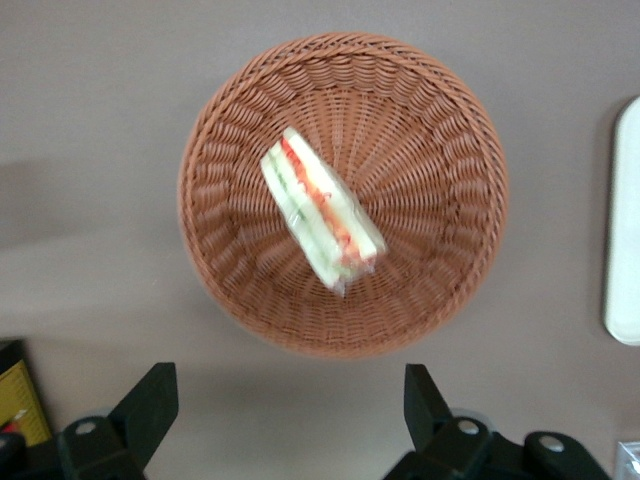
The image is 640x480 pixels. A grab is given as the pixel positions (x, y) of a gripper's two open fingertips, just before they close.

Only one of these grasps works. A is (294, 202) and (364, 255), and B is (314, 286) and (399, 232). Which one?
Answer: B

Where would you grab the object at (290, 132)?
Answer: [[293, 252], [365, 203]]

